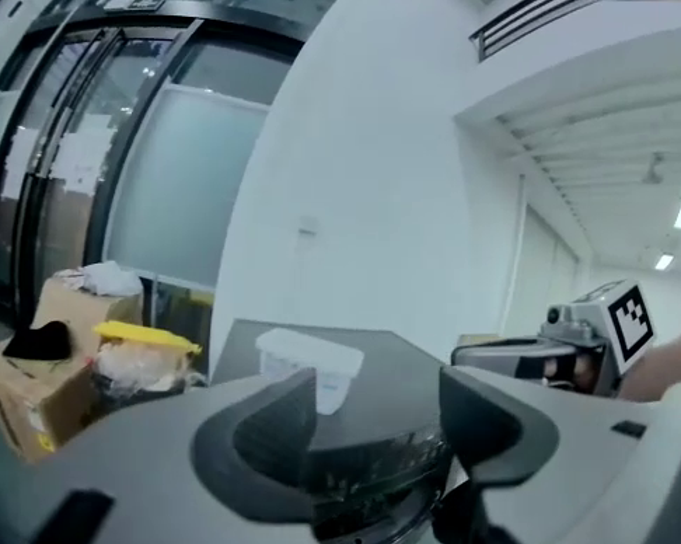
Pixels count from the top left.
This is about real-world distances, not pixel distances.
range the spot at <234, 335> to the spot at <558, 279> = 4.50 meters
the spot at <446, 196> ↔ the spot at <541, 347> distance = 1.44 meters
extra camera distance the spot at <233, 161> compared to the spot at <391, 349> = 0.56 meters
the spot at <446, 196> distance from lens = 1.32 meters
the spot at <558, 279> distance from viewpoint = 2.52 meters
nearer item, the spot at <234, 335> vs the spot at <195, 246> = The spot at <234, 335>
